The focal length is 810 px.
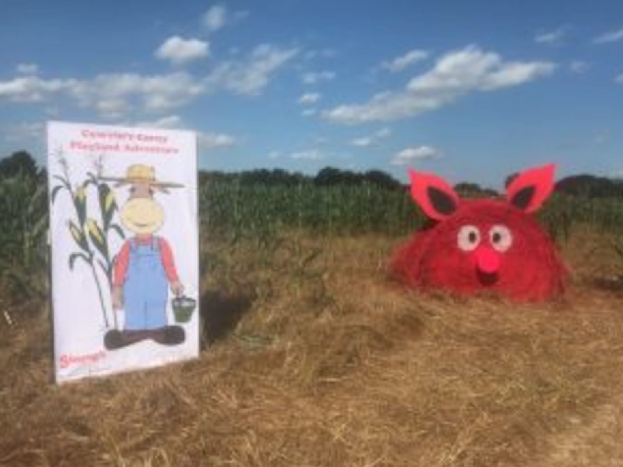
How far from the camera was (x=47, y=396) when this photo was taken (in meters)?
4.54

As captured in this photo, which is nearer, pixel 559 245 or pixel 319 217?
pixel 559 245

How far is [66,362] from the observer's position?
15.5ft

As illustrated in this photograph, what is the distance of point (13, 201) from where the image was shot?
27.7ft

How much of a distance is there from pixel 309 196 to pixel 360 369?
41.2 ft

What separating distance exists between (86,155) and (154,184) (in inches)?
18.6

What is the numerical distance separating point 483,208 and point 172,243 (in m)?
3.55

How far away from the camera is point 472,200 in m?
7.84

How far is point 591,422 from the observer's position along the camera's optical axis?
14.7 feet

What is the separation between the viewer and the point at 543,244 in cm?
772

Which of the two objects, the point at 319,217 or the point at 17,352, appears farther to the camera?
the point at 319,217

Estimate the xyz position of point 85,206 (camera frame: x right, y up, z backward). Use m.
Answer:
(-1.31, 0.16, -4.73)

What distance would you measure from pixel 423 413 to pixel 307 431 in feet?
2.33

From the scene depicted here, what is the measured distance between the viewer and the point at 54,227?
4.63 meters

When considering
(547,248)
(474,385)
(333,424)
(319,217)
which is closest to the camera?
(333,424)

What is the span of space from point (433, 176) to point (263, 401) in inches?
148

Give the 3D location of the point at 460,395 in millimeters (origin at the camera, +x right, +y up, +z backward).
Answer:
(867, -949, -4747)

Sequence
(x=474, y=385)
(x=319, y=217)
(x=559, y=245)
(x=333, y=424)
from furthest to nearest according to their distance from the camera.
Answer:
(x=319, y=217), (x=559, y=245), (x=474, y=385), (x=333, y=424)

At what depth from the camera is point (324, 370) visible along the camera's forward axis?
5.10 metres

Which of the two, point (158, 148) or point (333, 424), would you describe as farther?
point (158, 148)

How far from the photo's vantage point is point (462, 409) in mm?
4520

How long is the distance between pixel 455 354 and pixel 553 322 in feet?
5.15

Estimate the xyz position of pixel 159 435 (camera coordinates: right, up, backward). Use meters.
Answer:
(-0.75, -1.00, -4.02)
